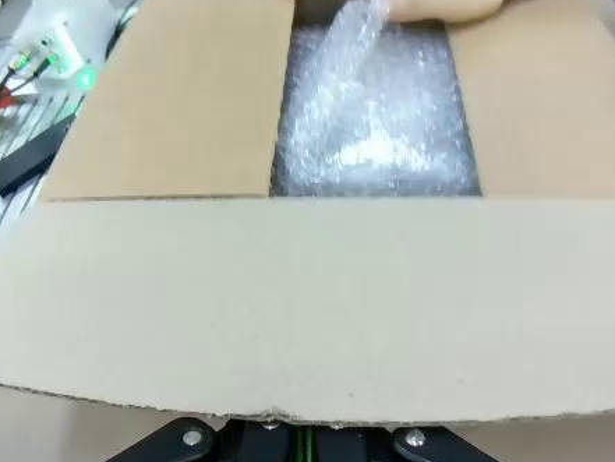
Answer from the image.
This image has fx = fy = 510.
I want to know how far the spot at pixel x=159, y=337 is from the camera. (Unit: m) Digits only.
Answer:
0.157
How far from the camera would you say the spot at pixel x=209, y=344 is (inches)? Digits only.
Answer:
6.1
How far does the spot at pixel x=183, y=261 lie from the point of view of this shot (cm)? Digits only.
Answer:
18.7
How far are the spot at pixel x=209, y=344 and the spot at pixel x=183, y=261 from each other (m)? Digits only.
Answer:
0.044
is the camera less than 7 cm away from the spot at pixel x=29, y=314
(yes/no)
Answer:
no
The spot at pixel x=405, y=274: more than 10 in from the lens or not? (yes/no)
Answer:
no
